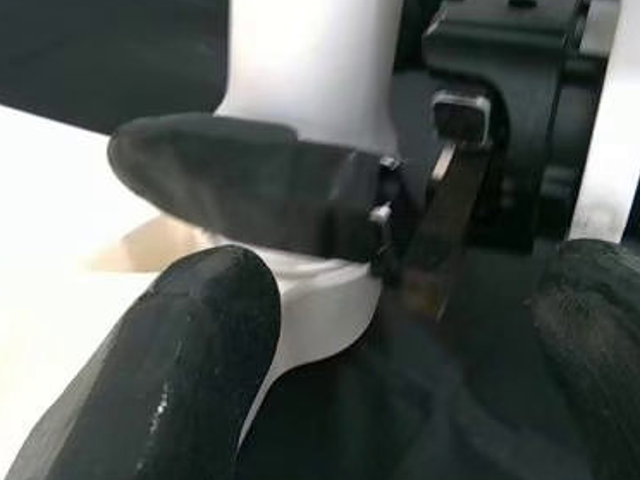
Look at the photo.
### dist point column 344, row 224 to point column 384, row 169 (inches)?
0.5

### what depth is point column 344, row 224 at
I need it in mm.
117

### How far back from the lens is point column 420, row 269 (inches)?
4.6

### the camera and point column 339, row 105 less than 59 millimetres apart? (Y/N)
N

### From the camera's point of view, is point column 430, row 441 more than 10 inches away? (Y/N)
N

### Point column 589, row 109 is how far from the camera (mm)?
118

